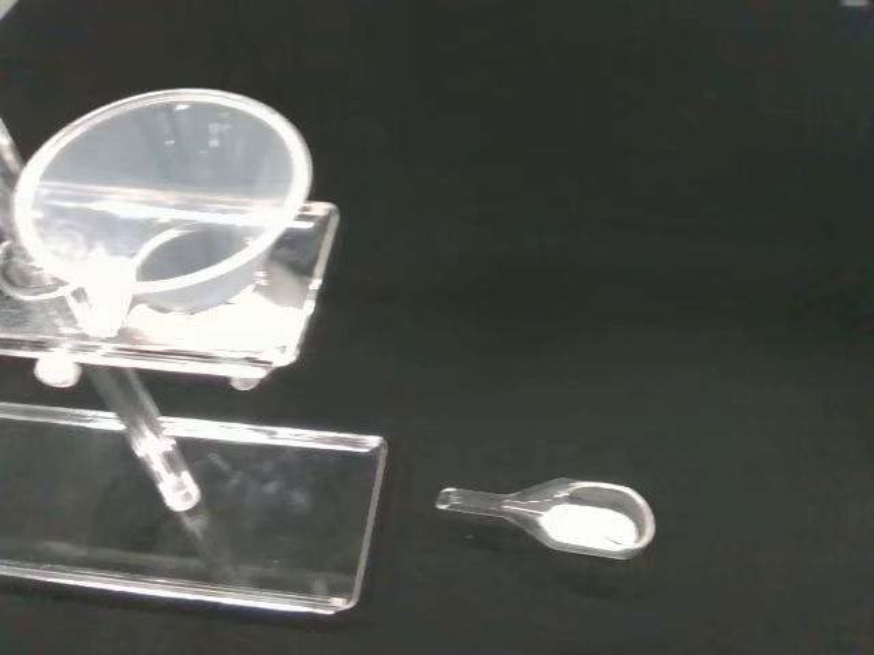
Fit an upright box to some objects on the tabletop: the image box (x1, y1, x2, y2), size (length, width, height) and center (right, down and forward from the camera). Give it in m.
clear scoop: [436, 479, 656, 559]; [0.107, 0.031, 0.019]; [0.053, 0.094, 0.417] m

